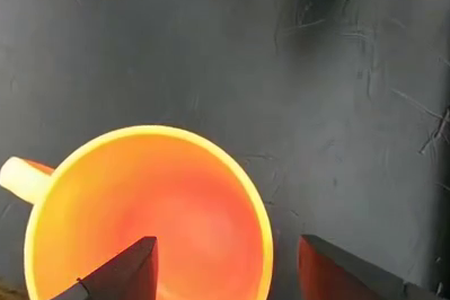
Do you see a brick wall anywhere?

No

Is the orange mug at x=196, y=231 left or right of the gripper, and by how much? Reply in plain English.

About 0.8 centimeters left.

